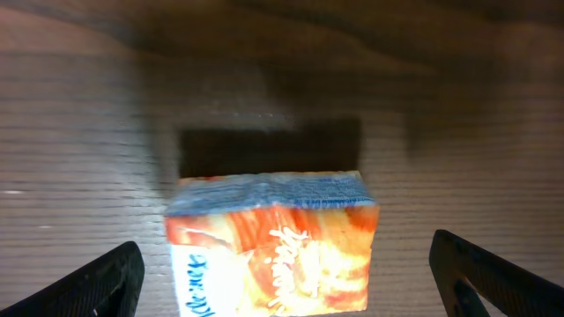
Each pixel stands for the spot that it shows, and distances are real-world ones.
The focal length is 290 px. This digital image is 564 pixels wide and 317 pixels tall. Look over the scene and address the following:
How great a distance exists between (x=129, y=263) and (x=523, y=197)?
16.9cm

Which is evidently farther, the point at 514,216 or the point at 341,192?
the point at 514,216

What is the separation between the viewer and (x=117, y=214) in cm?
11.7

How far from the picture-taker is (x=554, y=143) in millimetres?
127

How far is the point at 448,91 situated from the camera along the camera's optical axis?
11.3 cm

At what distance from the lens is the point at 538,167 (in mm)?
130

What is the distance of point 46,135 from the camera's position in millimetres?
103

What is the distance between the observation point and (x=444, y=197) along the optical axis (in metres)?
0.131

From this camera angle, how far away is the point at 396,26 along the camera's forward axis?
0.103m

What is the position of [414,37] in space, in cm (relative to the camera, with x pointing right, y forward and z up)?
(5.0, 10.5, 4.4)

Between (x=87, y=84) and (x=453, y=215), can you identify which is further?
(x=453, y=215)

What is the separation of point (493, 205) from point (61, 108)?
0.615 feet

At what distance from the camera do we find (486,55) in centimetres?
11.0

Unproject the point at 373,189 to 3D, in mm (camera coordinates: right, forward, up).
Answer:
(41, 125, -14)

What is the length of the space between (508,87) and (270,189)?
4.17 inches

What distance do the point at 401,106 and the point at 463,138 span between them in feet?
0.111

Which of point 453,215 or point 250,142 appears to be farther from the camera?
point 453,215
